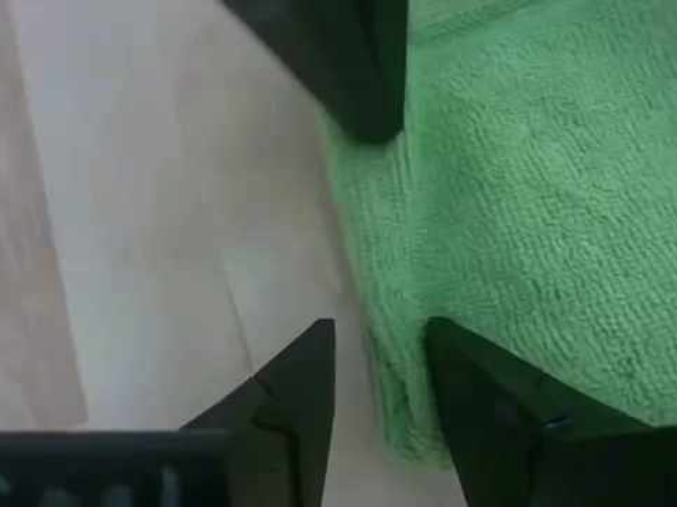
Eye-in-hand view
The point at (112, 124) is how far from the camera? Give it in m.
The depth is 0.136 m.

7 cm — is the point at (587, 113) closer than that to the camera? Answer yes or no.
no

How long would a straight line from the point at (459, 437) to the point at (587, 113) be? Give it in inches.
Approximately 3.5 in.

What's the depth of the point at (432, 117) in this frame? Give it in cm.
Somewhere near 12.3 cm.

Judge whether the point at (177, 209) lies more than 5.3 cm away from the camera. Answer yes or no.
yes

